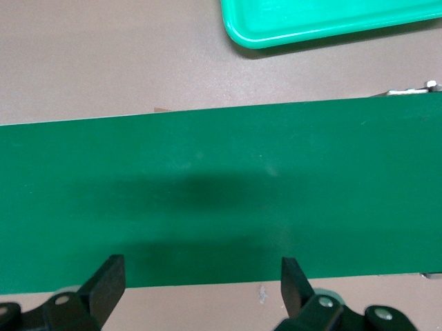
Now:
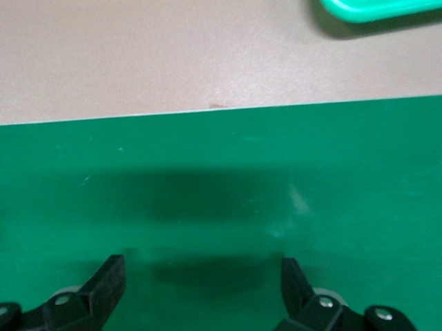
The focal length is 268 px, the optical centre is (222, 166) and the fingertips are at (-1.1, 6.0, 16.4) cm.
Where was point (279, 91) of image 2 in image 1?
[206, 97]
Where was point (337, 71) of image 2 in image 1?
[248, 82]
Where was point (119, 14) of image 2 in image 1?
[84, 40]
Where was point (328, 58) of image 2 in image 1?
[241, 73]
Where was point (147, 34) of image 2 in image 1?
[105, 55]
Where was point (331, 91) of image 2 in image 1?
[245, 97]
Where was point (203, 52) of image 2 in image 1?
[148, 69]
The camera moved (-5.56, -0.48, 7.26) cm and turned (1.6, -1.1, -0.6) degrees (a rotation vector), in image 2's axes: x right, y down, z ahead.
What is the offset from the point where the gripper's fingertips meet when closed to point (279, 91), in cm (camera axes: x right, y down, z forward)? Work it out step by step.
In image 1: (206, 97)
Lens distortion: small
Without the rotation = (206, 97) rotated by (-1.6, 1.1, 0.6) degrees = (212, 105)
Disparity in x = 212 − 279 = -67 px
Pixels from centre = 212 − 222 = -10 px
Depth = (focal length × move right − pixels from centre × move ahead) / disparity = (268 × (-5.56) − (-10) × 7.26) / (-67) = (-1490.08 − (-72.6)) / (-67) = -1417.48 / (-67) = 21.2 cm
Right of the camera = (x − centre x) × depth / focal length = (279 − 222) × 21.2 / 268 = 4.5 cm
Down from the camera = (y − centre y) × depth / focal length = (91 − 166) × 21.2 / 268 = -5.9 cm
Offset = (right, down, depth) − fingertips = (4.5, -5.9, 21.2) − (-1.1, 6.0, 16.4) = (5.6, -11.9, 4.8) cm
Between the fingers? no
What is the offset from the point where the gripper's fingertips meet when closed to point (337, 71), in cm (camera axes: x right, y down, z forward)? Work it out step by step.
In image 1: (248, 82)
Lens distortion: small
Without the rotation = (248, 82) rotated by (-1.6, 1.1, 0.6) degrees = (254, 90)
Disparity in x = 254 − 337 = -83 px
Pixels from centre = 254 − 222 = 32 px
Depth = (focal length × move right − pixels from centre × move ahead) / disparity = (268 × (-5.56) − 32 × 7.26) / (-83) = (-1490.08 − 232.32) / (-83) = -1722.4 / (-83) = 20.8 cm
Right of the camera = (x − centre x) × depth / focal length = (337 − 222) × 20.8 / 268 = 8.9 cm
Down from the camera = (y − centre y) × depth / focal length = (71 − 166) × 20.8 / 268 = -7.4 cm
Offset = (right, down, depth) − fingertips = (8.9, -7.4, 20.8) − (-1.1, 6.0, 16.4) = (10.0, -13.4, 4.4) cm
Between the fingers? no
